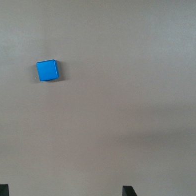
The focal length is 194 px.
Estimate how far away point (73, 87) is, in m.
0.566
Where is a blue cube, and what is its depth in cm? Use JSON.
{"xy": [47, 70], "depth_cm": 50.8}
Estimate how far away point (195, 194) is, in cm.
67.2
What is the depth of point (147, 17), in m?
0.518
